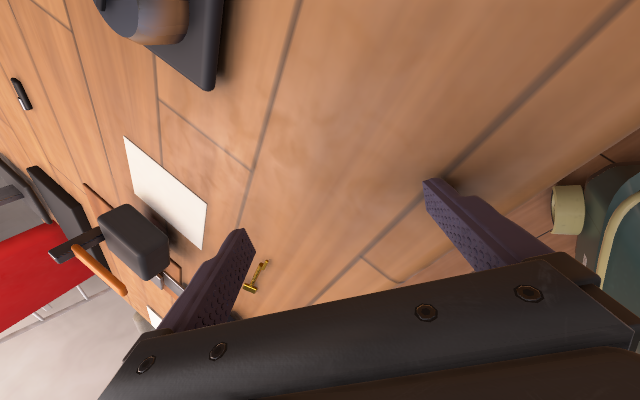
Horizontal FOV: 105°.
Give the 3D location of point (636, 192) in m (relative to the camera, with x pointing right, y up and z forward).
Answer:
(0.609, 0.014, 0.472)

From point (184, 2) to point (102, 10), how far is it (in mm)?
44

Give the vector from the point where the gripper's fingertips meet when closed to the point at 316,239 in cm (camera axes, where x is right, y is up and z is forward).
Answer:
(-1.1, -2.4, 7.2)

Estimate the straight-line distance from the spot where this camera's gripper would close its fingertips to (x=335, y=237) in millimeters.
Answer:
62

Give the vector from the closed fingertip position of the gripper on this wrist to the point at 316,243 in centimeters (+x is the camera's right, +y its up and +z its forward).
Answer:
(-1.1, -2.8, 7.5)

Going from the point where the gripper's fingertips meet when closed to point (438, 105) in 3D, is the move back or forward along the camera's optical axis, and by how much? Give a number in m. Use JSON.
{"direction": "back", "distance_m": 0.027}

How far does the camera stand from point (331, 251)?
222 millimetres

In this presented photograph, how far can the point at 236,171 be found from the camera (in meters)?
0.231

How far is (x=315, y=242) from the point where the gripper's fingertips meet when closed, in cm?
8.0

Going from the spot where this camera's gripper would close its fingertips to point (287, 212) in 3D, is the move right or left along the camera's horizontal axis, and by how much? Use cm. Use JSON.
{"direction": "left", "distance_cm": 3.8}

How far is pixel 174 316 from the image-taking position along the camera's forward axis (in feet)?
0.317

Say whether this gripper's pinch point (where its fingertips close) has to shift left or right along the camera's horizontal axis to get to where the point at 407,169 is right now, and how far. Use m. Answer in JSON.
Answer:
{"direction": "right", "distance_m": 0.045}

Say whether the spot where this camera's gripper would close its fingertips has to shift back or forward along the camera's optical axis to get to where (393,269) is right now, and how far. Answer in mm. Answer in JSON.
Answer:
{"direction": "forward", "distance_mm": 44}

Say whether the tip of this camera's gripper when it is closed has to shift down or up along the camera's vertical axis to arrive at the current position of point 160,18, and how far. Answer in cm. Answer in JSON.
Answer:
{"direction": "up", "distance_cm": 11.3}

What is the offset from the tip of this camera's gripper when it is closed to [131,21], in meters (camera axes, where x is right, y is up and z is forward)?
(-0.113, 0.111, -0.016)

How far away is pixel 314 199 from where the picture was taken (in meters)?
0.200

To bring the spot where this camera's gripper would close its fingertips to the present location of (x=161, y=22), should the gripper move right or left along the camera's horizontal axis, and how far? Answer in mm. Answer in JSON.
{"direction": "left", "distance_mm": 98}

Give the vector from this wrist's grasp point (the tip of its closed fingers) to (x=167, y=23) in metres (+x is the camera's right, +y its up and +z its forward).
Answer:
(-0.096, 0.114, -0.010)

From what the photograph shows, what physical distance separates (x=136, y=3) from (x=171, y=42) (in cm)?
3.1
